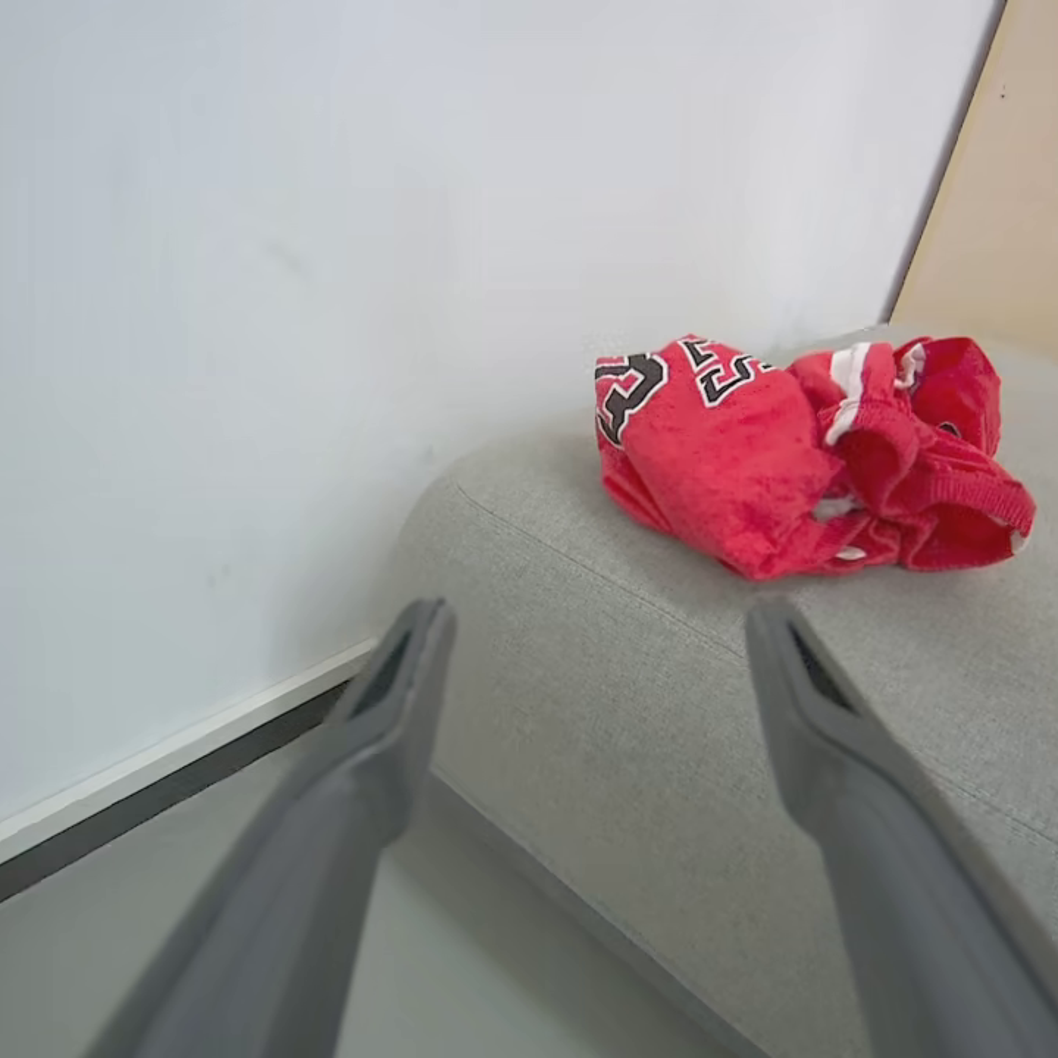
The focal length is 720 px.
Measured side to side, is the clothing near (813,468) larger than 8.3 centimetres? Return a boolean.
true
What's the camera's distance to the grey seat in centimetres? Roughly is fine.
38 centimetres
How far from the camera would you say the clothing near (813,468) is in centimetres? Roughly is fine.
39 centimetres
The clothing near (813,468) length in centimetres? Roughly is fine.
23 centimetres
